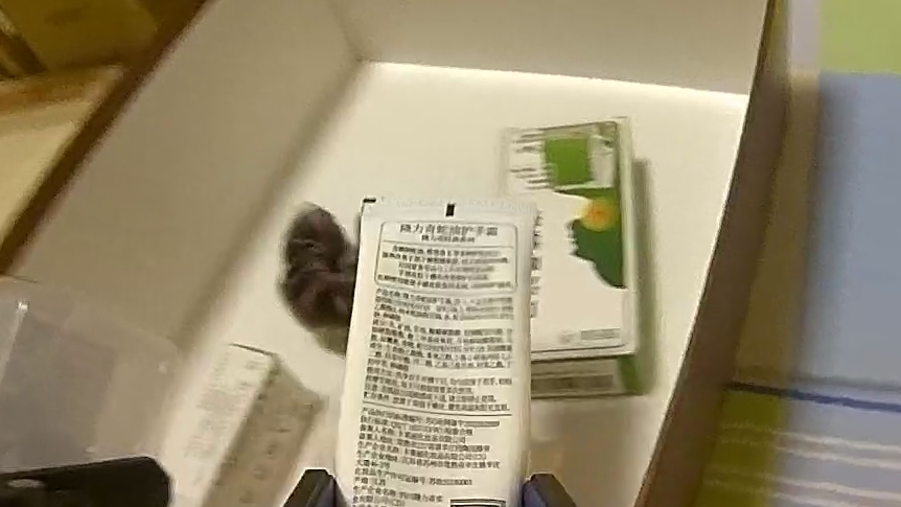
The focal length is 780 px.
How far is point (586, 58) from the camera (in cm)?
35.9
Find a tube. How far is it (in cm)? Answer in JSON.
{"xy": [433, 413], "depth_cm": 14.9}
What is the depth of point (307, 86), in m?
0.399
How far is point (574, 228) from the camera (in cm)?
28.9
